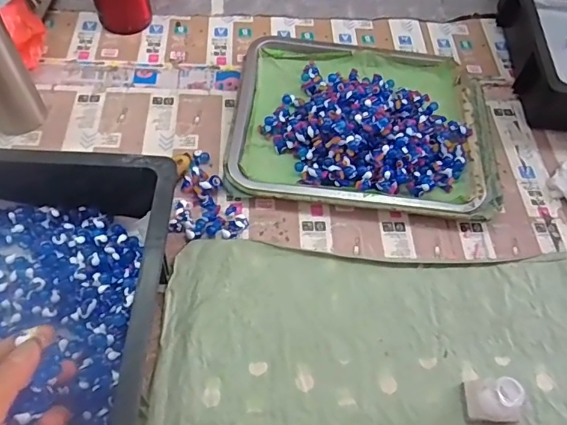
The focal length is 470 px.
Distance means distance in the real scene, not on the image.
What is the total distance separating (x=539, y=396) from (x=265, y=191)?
0.350m

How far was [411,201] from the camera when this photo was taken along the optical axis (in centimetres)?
55.0

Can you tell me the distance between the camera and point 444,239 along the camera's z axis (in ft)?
1.802

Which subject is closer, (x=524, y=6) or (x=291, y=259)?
(x=291, y=259)

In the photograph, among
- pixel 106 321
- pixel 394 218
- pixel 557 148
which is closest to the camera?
pixel 106 321

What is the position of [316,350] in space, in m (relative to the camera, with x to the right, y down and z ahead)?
(0.033, 0.138, 0.473)

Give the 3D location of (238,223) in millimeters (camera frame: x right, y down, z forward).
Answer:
(-51, 12, 535)

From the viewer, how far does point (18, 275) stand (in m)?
0.479

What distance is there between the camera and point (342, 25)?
73.7 cm

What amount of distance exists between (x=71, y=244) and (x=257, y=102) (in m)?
0.288

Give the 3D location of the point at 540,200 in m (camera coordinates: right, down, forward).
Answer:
(0.322, -0.015, 0.585)

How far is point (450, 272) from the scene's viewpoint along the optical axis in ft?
1.717

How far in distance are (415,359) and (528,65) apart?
0.439 metres

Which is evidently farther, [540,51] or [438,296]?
[540,51]

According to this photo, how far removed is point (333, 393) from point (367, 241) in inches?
6.84

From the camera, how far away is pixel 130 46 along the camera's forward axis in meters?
0.678

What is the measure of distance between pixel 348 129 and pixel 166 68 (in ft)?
0.928

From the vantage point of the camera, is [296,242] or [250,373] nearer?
[250,373]

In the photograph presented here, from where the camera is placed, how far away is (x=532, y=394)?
0.462 meters

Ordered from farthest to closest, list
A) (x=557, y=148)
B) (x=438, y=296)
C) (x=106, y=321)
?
1. (x=557, y=148)
2. (x=438, y=296)
3. (x=106, y=321)

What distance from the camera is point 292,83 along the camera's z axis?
648mm

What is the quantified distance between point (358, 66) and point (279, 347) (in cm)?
41.0

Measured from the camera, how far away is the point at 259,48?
0.657 metres
